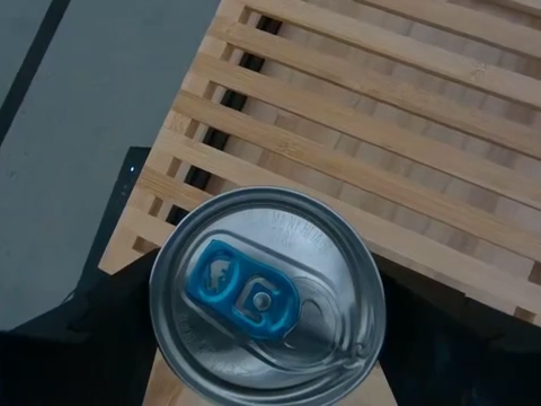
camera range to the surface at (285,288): 0.08 m
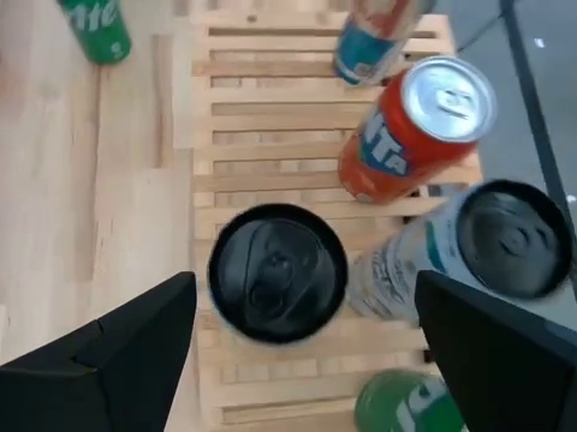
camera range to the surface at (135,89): 0.51 m
